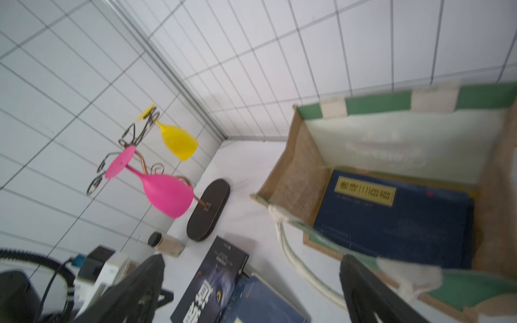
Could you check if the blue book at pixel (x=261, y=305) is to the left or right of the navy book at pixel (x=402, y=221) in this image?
left
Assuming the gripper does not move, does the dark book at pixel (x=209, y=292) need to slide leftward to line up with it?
no
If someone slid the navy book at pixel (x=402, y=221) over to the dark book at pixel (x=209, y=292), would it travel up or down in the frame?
down
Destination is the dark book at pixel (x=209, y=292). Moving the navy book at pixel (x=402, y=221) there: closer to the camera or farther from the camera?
farther
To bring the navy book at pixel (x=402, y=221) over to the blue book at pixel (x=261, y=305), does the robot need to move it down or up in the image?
down
